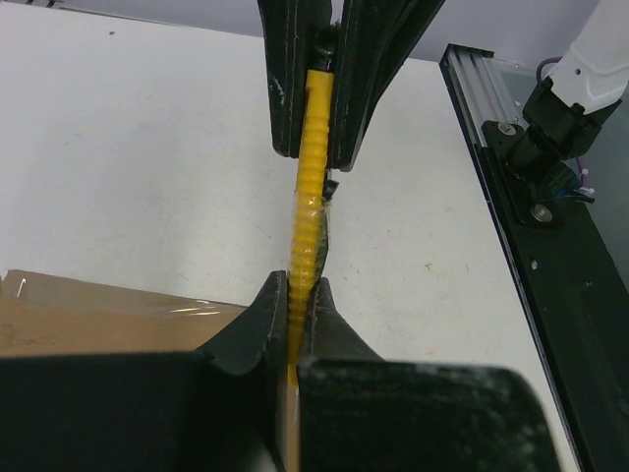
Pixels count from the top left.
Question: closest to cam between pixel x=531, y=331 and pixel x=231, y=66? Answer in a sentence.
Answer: That would be pixel x=531, y=331.

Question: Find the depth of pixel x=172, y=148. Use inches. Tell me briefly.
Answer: 18.7 inches.

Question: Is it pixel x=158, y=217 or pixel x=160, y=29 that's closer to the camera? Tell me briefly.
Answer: Pixel x=158, y=217, it seems.

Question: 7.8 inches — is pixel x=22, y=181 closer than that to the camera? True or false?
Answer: false

